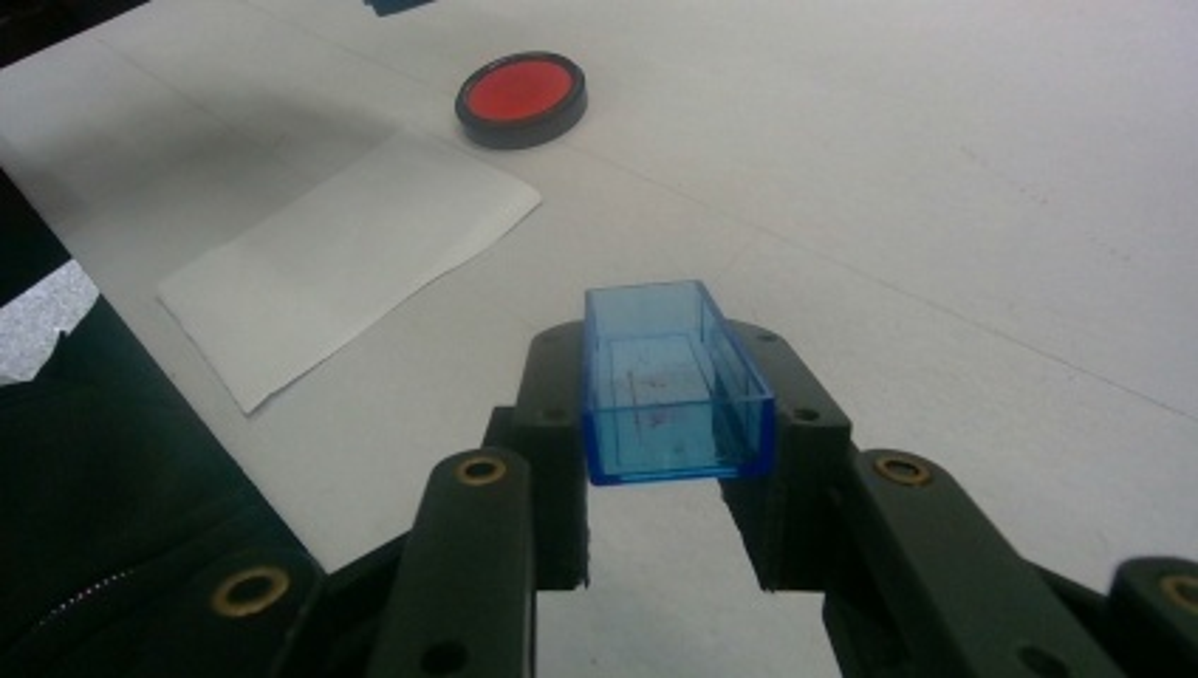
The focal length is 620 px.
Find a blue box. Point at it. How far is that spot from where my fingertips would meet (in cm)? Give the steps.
Where the fingertips would meet: at (646, 373), depth ≈ 11.2 cm
Blue box: at (659, 413), depth ≈ 8.1 cm
Ahead = object depth − fingertip depth = 8.1 − 11.2 = -3.1 cm
Right of the fingertips ≈ -0.1 cm
Down from the fingertips ≈ 0.3 cm
Total distance = √(ahead² + right² + down²) = √((-3.1)² + (-0.1)² + 0.3²) = 3.1 cm
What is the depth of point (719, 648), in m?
0.163
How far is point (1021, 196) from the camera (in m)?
0.239
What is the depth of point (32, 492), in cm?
23.5
